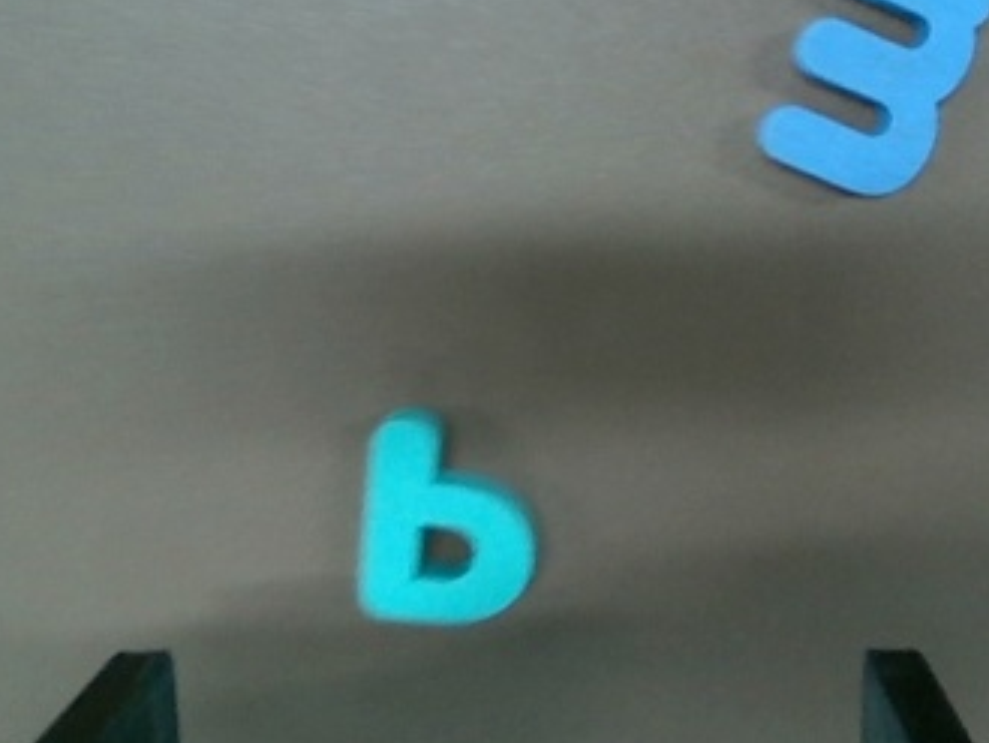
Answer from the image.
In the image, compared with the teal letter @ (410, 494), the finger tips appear lower.
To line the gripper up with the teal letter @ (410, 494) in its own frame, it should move 17 millimeters to the left and 22 millimeters up.
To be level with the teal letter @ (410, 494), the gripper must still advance 12 millimeters.
